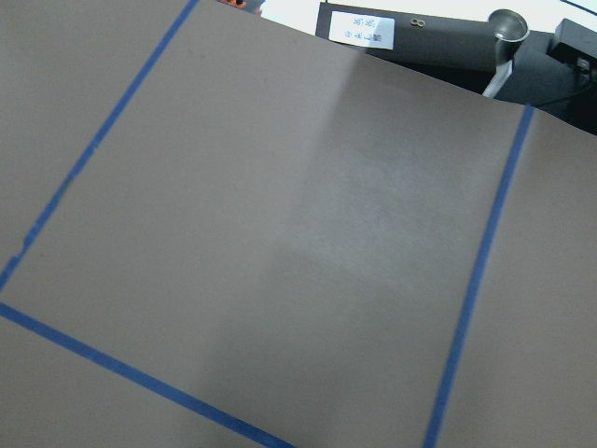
Give the 3D distance separating the spot at (325,236) and the spot at (460,355). Answer in a sentence.
Between the spot at (325,236) and the spot at (460,355), the distance is 15.9 cm.
Please identify which of the spot at (159,33) and the spot at (460,355) is nearest the camera. Answer in a sentence.
In this photo, of the spot at (159,33) and the spot at (460,355), the one closer to the camera is the spot at (460,355).
What distance is the spot at (344,76) from the camera at? Answer in a sentence.
The distance from the camera to the spot at (344,76) comes out to 47.6 cm.
Please tell me the depth of the spot at (570,64) as seen from the camera. Answer in a sentence.
In this image, the depth of the spot at (570,64) is roughly 53.5 cm.
